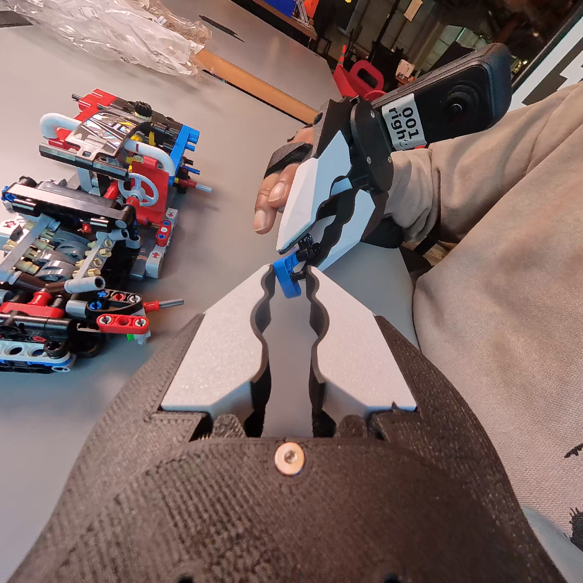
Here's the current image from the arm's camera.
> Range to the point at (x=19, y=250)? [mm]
124 mm, roughly.
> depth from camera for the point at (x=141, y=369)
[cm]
It's roughly 7.3 cm from the lens.
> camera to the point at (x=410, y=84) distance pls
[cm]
19.0 cm.
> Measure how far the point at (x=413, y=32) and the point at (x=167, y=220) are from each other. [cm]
~684.2 cm
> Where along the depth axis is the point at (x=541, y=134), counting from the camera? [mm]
Around 264 mm.
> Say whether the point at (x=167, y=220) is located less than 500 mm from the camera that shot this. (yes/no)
yes
